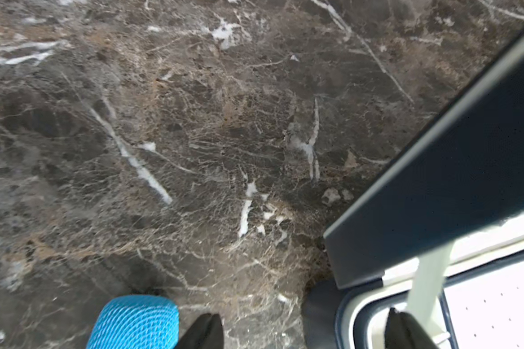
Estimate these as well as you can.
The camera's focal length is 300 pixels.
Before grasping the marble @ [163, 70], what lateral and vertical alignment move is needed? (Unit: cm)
I'd say 11.1 cm left and 3.6 cm up.
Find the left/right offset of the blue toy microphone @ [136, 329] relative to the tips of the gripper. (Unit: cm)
Estimate: 8.6 cm left.
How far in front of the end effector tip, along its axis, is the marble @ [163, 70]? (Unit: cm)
Still 17.9 cm.
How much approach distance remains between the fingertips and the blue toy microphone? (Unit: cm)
Something like 3.8 cm.
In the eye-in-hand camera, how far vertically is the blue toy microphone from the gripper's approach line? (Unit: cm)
Just 5.7 cm down.
